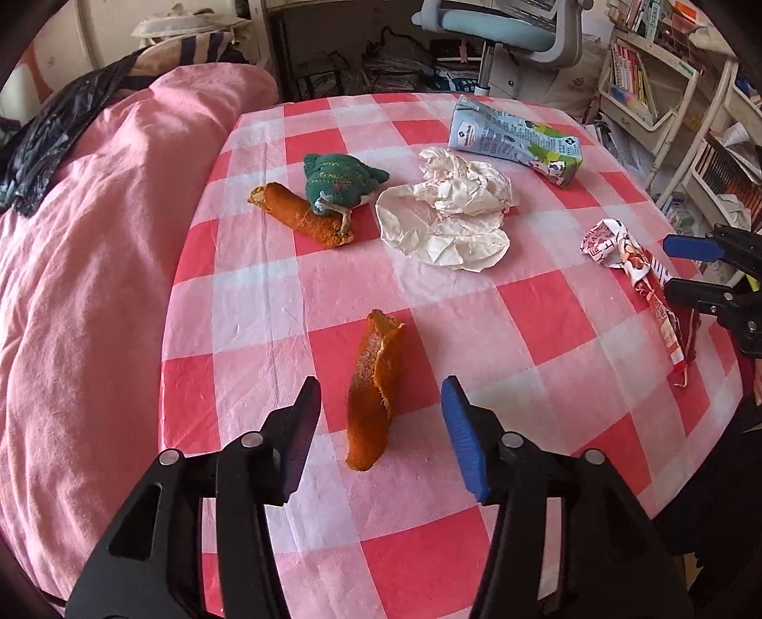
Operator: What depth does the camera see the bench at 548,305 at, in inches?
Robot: ~6.5in
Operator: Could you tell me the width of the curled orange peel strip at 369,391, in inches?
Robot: ~0.8in
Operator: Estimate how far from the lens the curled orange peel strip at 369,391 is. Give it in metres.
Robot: ~0.120m
